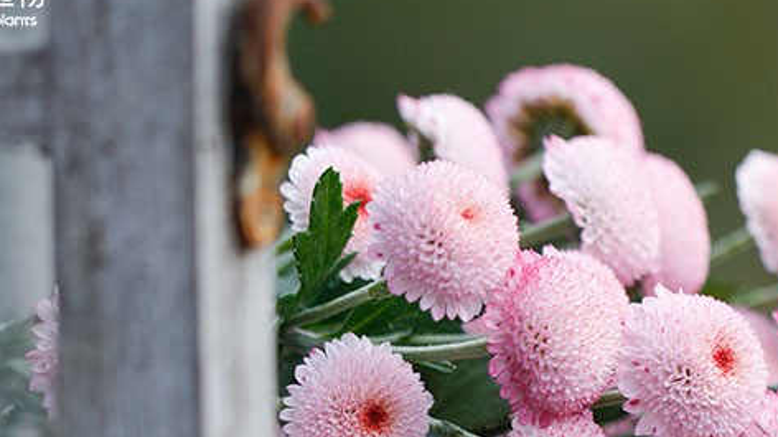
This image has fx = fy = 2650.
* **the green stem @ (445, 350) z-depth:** 50.9 cm
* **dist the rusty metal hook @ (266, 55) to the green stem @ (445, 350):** 10.5 cm
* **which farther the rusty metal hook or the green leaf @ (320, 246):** The green leaf
